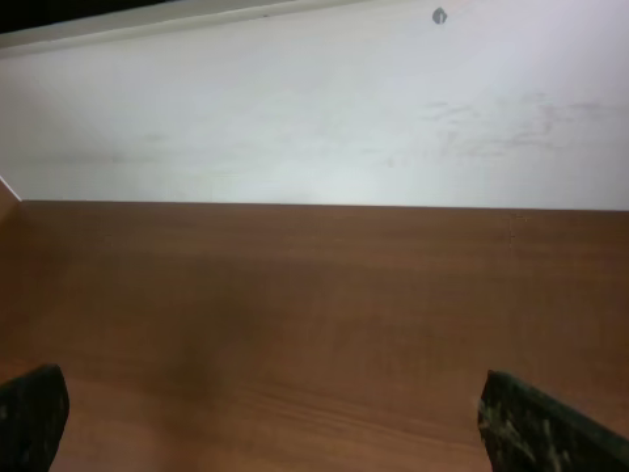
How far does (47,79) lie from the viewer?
0.77m

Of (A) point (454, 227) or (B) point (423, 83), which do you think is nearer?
(B) point (423, 83)

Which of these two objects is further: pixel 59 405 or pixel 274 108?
pixel 274 108

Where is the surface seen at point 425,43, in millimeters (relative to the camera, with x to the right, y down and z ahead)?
(150, -263, 593)

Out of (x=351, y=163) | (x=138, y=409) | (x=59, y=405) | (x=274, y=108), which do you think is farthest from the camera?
(x=351, y=163)

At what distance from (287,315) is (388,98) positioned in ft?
1.22

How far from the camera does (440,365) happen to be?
0.59 metres

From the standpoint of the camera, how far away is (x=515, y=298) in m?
0.64

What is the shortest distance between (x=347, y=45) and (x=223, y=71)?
0.21 m

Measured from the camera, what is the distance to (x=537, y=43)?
22.38 inches

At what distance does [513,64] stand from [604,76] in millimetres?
113

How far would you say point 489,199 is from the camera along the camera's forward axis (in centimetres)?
76.7

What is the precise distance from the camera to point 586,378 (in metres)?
0.55

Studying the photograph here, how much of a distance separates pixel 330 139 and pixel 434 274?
0.28 meters

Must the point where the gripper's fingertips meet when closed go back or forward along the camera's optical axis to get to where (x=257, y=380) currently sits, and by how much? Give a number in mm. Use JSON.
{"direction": "forward", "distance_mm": 517}

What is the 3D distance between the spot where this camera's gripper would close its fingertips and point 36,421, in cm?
4.9

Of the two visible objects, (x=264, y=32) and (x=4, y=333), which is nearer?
(x=264, y=32)

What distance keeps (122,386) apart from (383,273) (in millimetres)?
453

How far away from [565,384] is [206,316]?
0.52 meters

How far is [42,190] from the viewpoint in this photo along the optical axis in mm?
1027

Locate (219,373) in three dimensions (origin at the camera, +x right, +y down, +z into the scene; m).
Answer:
(-0.144, 0.206, 0.631)

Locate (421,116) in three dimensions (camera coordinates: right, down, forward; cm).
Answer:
(16.4, -18.6, 67.4)

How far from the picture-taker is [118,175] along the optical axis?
92.4 centimetres

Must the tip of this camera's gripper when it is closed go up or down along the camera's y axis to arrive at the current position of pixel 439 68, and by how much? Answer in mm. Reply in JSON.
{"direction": "up", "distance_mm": 271}

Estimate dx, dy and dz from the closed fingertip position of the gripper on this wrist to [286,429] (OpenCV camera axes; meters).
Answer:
(-0.029, 0.220, 0.464)

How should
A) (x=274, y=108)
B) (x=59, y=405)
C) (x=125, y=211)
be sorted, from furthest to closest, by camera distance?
1. (x=125, y=211)
2. (x=274, y=108)
3. (x=59, y=405)

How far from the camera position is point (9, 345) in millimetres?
730
